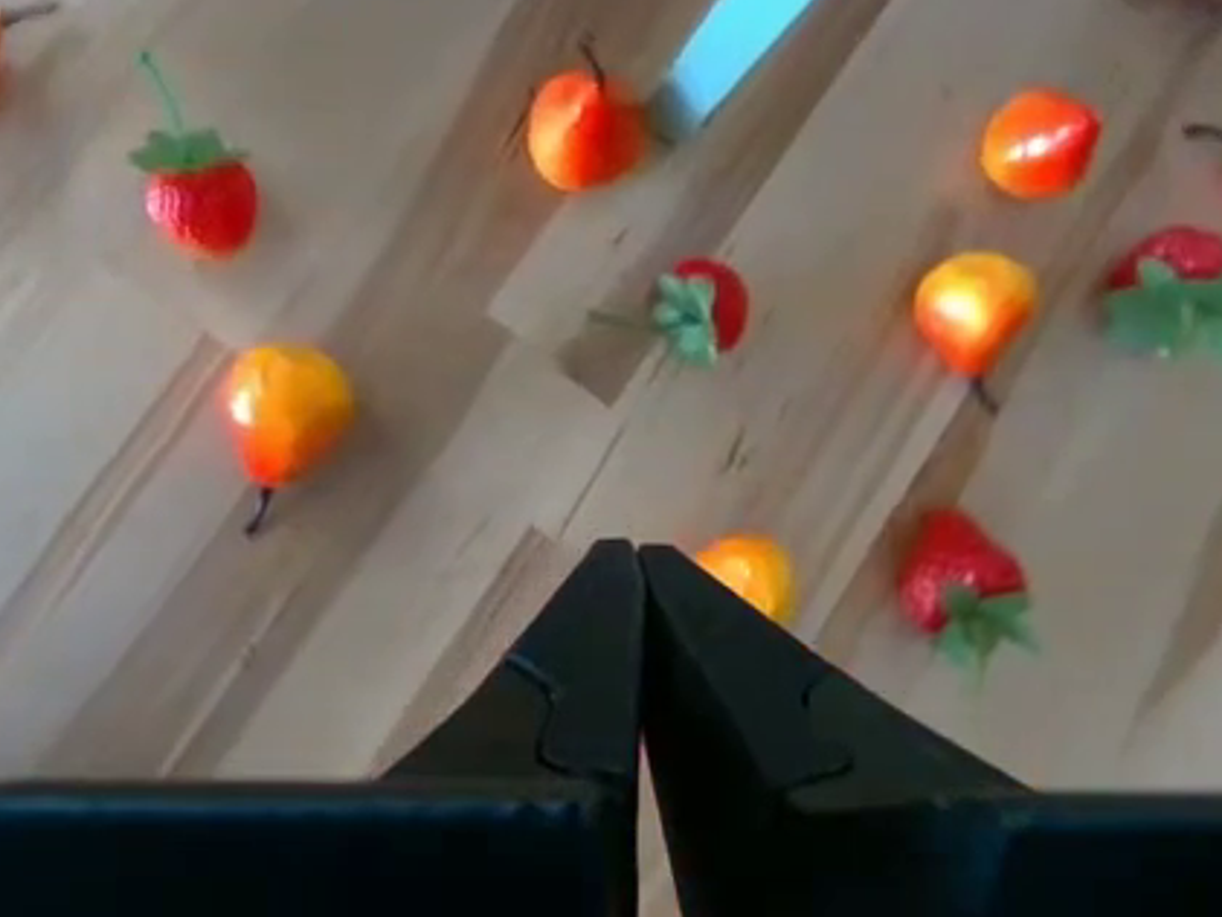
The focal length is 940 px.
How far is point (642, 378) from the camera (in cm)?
26.8
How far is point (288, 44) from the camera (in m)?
0.253
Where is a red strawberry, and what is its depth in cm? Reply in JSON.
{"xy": [962, 573], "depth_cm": 26.3}
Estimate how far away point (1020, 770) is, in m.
0.286
